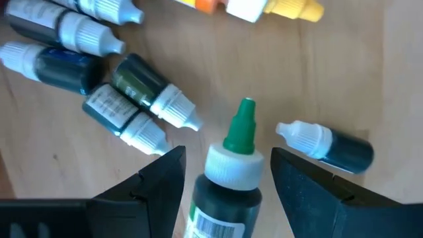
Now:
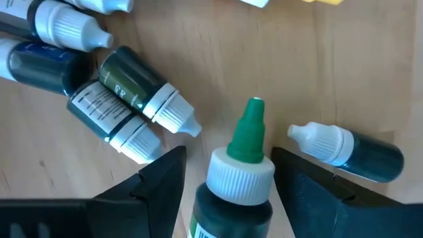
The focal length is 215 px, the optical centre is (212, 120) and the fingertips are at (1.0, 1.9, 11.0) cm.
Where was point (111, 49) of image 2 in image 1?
[122, 56]
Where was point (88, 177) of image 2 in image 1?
[98, 170]
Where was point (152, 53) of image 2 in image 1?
[158, 59]
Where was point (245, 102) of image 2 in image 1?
[239, 102]
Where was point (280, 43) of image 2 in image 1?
[269, 52]
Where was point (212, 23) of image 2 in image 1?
[211, 34]
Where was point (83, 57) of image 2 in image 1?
[98, 61]
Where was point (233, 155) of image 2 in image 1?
[228, 147]
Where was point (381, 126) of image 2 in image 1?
[357, 125]
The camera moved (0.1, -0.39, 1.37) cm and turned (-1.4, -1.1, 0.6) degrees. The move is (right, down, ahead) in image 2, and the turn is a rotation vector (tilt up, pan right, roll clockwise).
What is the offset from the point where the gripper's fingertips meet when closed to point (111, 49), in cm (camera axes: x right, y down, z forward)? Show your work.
In image 1: (122, 56)
Lens distortion: small
Corrected for the turn = (122, 56) rotated by (1.4, 1.1, -0.6) degrees = (125, 52)
Disparity in x = 125 − 111 = 14 px
Pixels from centre = 125 − 212 = -87 px
Depth = (focal length × move right − pixels from centre × move ahead) ÷ disparity = (215 × 0.1 − (-87) × 1.37) ÷ 14 = (21.5 − (-119.19)) ÷ 14 = 140.69 ÷ 14 = 10.0 cm
Right of the camera = (x − centre x) × depth ÷ focal length = (111 − 212) × 10.0 ÷ 215 = -4.7 cm
Down from the camera = (y − centre y) × depth ÷ focal length = (49 − 120) × 10.0 ÷ 215 = -3.3 cm
From the fingertips = (right, down, depth) − fingertips = (-4.7, -3.3, 10.0) − (1.0, 1.9, 11.0) = (-5.7, -5.2, -1.0) cm
Would closing now pinch that exact spot? no
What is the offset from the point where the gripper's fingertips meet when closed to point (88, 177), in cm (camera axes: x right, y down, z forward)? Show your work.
In image 1: (98, 170)
Lens distortion: small
Corrected for the turn = (98, 170) rotated by (1.4, 1.1, -0.6) degrees = (104, 165)
Disparity in x = 104 − 88 = 16 px
Pixels from centre = 104 − 212 = -108 px
Depth = (focal length × move right − pixels from centre × move ahead) ÷ disparity = (215 × 0.1 − (-108) × 1.37) ÷ 16 = (21.5 − (-147.96)) ÷ 16 = 169.46 ÷ 16 = 10.6 cm
Right of the camera = (x − centre x) × depth ÷ focal length = (88 − 212) × 10.6 ÷ 215 = -6.1 cm
Down from the camera = (y − centre y) × depth ÷ focal length = (177 − 120) × 10.6 ÷ 215 = 2.8 cm
From the fingertips = (right, down, depth) − fingertips = (-6.1, 2.8, 10.6) − (1.0, 1.9, 11.0) = (-7.1, 0.9, -0.4) cm
Would closing now pinch that exact spot? no
